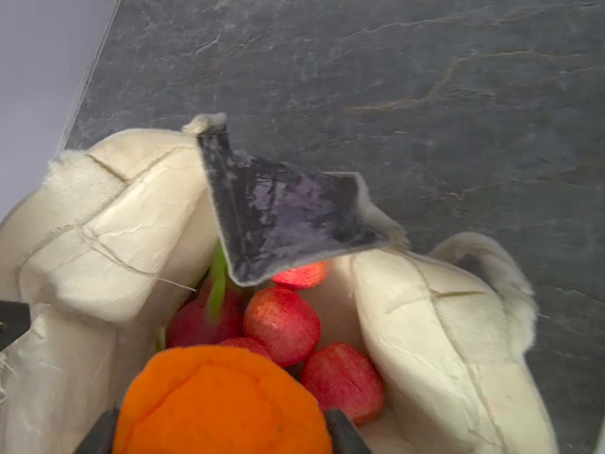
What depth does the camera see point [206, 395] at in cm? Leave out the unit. 8.1
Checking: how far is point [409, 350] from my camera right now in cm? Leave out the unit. 25.5
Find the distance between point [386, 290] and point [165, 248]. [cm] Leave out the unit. 14.2
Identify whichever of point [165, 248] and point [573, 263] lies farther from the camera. point [573, 263]
